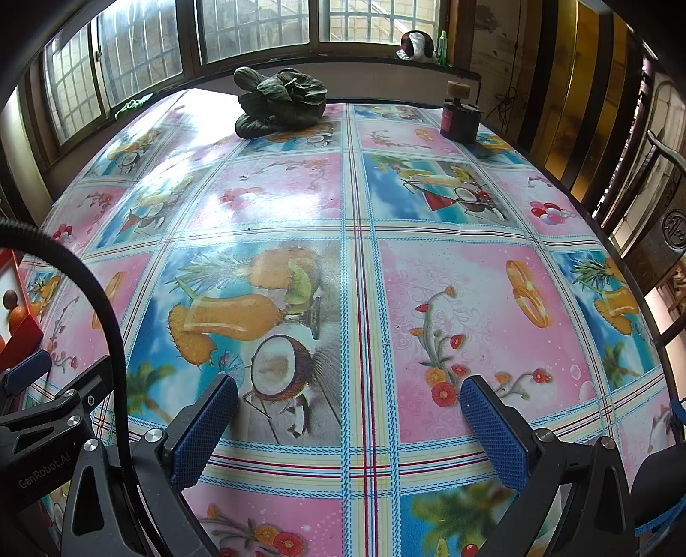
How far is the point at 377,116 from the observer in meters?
0.362

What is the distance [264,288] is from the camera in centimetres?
14.6

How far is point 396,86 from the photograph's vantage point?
866 mm

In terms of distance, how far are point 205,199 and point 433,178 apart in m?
0.216

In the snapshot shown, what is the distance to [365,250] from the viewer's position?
162 millimetres

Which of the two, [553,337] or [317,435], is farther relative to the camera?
[553,337]

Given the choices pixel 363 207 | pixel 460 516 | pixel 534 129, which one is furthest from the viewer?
pixel 534 129

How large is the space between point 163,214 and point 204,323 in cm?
15.3

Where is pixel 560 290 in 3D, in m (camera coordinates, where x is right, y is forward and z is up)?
(0.155, 0.144, 0.011)

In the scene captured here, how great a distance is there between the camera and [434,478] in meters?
0.088

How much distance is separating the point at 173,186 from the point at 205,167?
0.045m

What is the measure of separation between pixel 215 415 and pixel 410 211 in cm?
18.1

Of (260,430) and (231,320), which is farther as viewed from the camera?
(231,320)

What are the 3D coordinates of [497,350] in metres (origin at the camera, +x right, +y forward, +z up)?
(0.080, 0.121, -0.024)

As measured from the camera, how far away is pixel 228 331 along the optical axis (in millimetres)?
130

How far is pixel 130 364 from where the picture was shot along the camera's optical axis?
0.378 ft

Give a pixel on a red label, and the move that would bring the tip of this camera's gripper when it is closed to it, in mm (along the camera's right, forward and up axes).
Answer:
[448, 118], offset (146, 159, 303)

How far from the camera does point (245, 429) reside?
10.2 cm
